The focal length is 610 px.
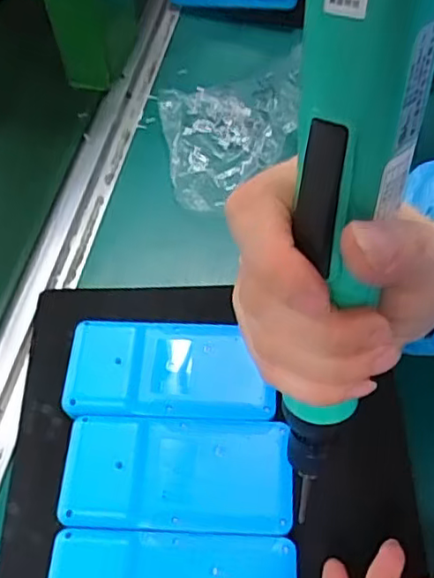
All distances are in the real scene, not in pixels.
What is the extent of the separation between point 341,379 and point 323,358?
0.043 feet

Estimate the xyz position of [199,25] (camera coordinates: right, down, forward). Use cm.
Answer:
(-1.8, -27.5, 67.7)

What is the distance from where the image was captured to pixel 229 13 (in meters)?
0.677

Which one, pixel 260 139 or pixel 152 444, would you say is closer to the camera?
pixel 152 444

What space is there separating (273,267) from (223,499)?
0.219 metres

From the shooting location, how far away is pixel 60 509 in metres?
0.346

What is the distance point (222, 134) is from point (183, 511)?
0.348 meters

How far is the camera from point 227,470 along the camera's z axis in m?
0.362

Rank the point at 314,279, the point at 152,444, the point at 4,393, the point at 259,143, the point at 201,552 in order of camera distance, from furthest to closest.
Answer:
the point at 259,143 → the point at 4,393 → the point at 152,444 → the point at 201,552 → the point at 314,279

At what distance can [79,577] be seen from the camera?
32.3 centimetres

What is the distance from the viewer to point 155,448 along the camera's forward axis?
36.9 cm

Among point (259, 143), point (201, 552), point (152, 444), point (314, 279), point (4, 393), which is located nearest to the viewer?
point (314, 279)

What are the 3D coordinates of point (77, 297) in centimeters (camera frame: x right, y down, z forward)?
(-10.5, 0.7, 45.9)

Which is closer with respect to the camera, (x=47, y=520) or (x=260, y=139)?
(x=47, y=520)

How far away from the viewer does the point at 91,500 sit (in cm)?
35.0

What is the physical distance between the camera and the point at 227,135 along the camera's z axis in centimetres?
56.7

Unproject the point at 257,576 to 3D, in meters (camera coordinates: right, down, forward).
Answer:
(0.022, 0.159, 0.324)

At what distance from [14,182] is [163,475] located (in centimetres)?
42.2

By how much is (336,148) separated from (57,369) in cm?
31.1

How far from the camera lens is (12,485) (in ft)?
1.233

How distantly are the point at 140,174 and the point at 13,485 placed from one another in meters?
0.276

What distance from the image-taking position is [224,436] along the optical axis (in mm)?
374

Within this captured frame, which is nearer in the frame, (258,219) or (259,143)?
(258,219)
